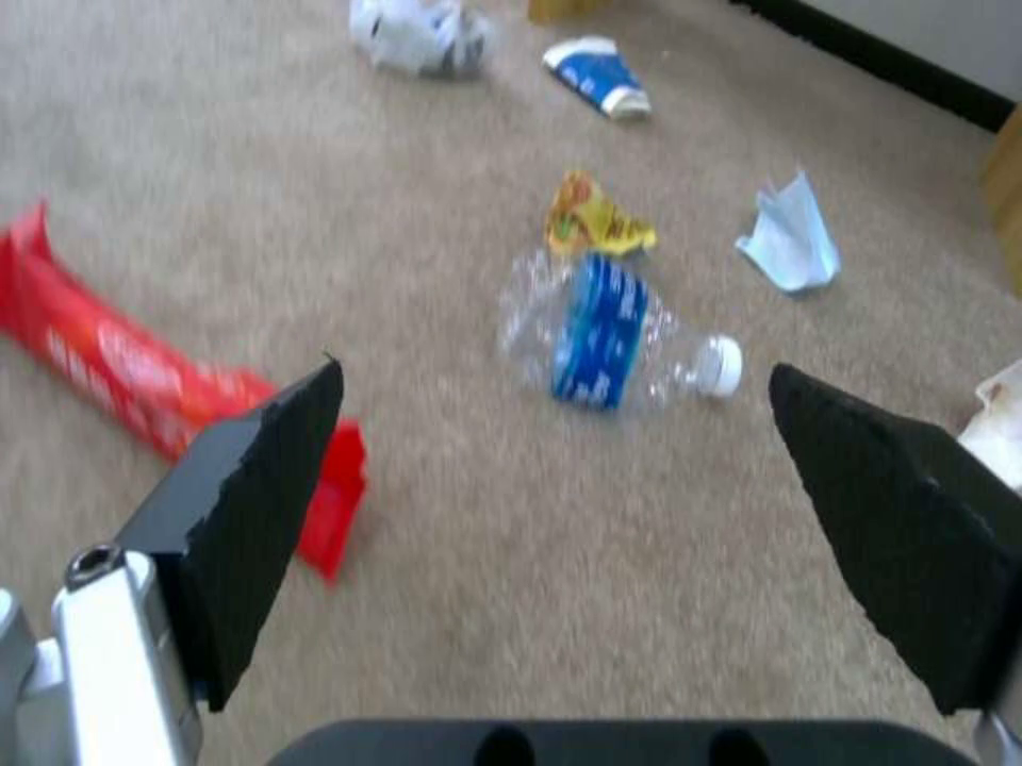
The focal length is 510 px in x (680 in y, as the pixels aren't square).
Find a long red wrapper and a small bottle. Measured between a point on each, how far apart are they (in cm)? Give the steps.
Long red wrapper: at (139, 368), depth ≈ 23.6 cm
Small bottle: at (613, 336), depth ≈ 31.5 cm
Difference in the image plane ≈ 23.6 cm
Depth difference = 31.5 - 23.6 = 7.9 cm
Distance = √(difference in the image plane² + depth difference²) = √(23.6² + 7.9²) = 24.9 cm
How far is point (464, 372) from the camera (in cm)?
33.1
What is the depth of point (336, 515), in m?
0.237
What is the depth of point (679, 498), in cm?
31.1
